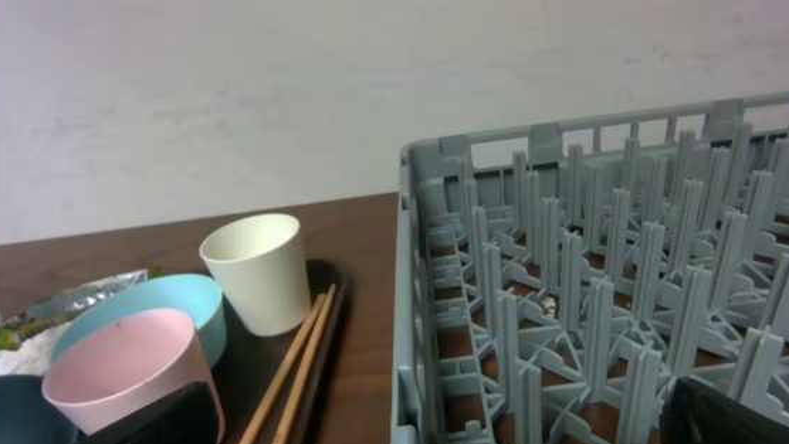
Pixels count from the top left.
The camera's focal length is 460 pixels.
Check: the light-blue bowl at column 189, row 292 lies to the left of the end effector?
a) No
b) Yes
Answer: b)
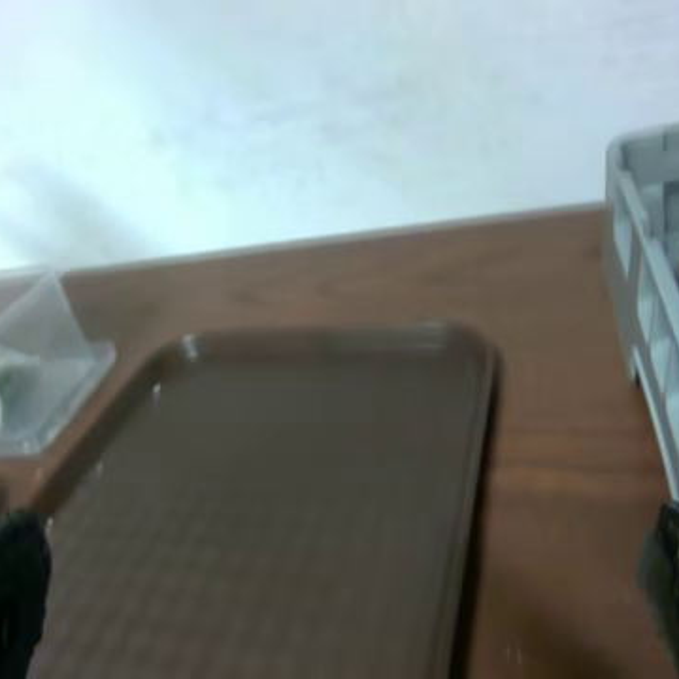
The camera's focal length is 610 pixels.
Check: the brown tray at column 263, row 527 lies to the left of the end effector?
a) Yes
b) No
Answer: a)
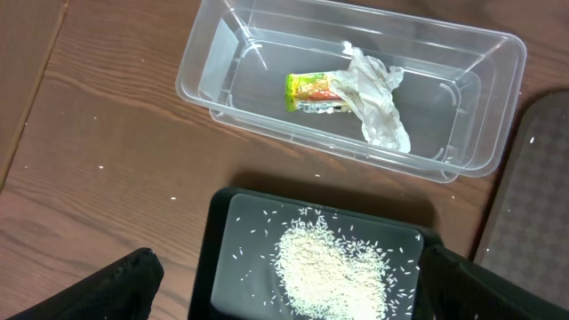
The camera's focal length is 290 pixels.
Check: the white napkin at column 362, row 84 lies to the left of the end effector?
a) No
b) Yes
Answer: a)
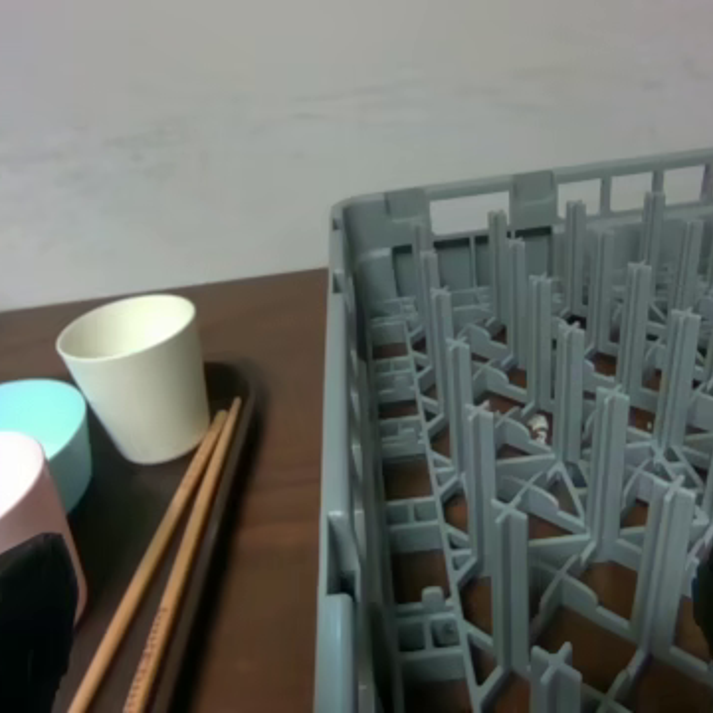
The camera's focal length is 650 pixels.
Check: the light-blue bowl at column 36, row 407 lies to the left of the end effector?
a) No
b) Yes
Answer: b)
